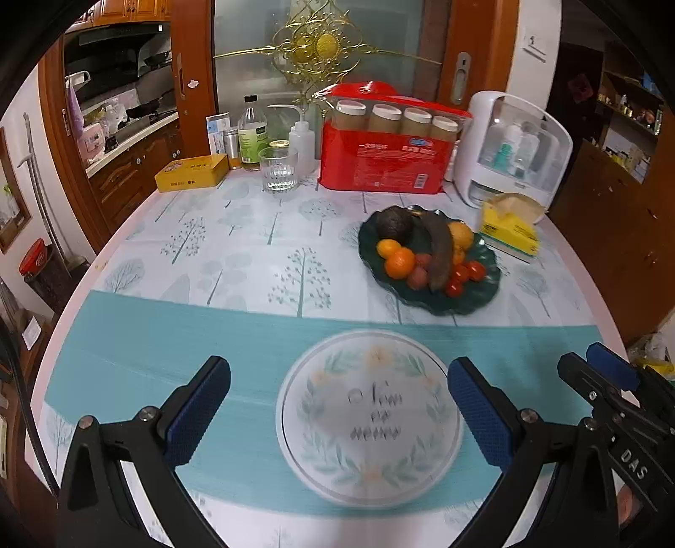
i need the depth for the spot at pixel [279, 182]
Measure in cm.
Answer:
Depth: 50.2cm.
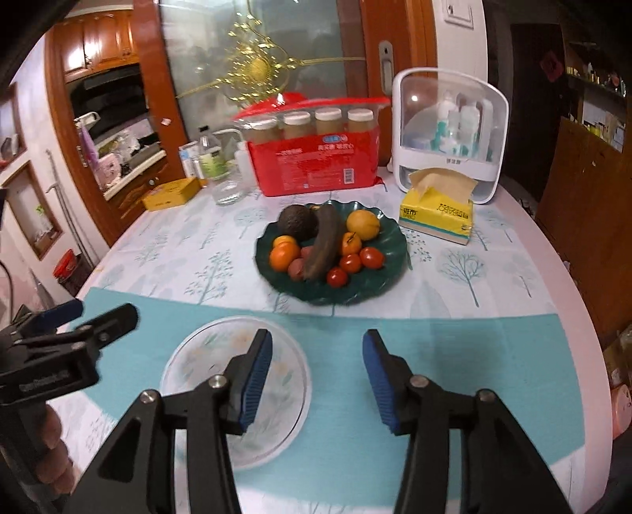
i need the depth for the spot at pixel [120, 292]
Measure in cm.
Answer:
Depth: 38.8cm.
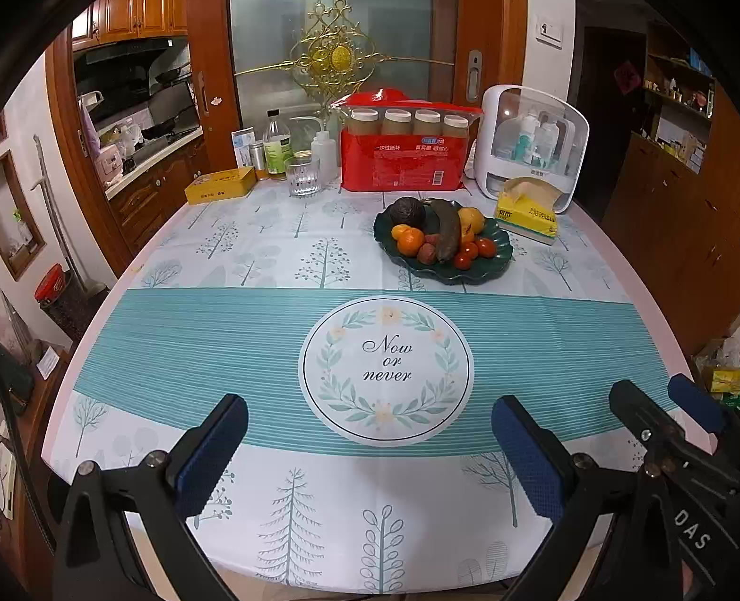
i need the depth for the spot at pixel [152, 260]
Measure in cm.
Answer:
Depth: 48.2cm.
